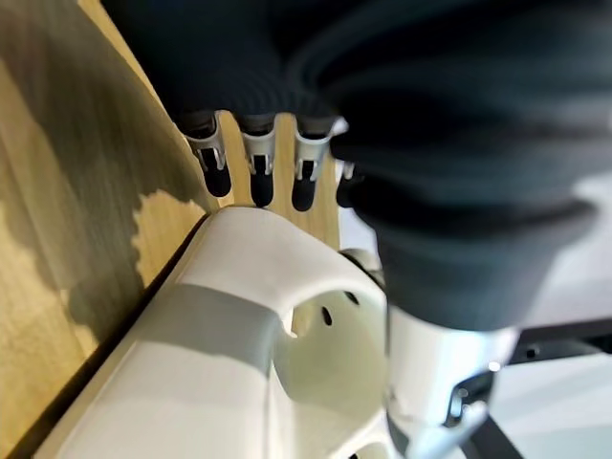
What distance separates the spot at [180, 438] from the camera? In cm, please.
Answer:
About 7.9 centimetres
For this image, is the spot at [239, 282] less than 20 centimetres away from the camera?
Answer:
Yep
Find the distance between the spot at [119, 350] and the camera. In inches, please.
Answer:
About 4.1 inches
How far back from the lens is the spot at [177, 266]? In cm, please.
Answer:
About 13.1 centimetres
